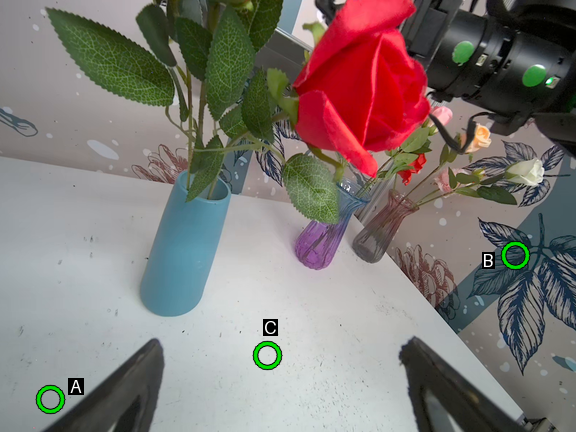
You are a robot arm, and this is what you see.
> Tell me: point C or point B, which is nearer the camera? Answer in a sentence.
It's point C.
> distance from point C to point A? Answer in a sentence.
It comes to 27 cm.
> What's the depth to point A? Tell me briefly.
Estimated at 27 cm.
